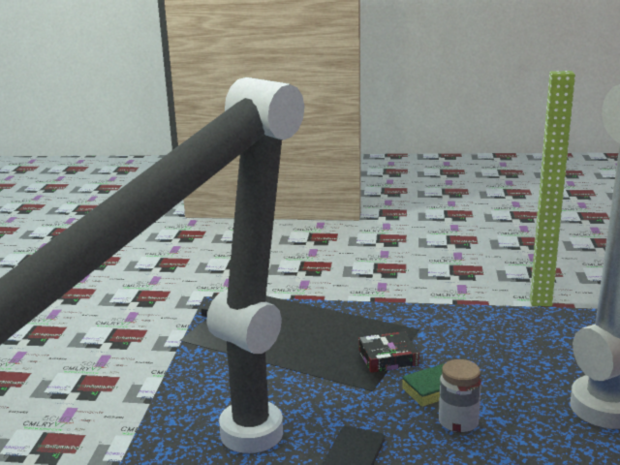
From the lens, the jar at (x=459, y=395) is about 3.9 feet away.
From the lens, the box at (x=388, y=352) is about 4.6 feet away.
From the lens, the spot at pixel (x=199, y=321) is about 5.1 feet away.
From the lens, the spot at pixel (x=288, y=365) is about 4.6 feet away.
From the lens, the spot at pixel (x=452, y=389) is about 3.9 feet away.
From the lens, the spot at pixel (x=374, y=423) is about 4.1 feet away.
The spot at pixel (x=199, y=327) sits 5.0 feet from the camera.
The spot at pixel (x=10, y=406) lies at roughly 8.0 feet from the camera.
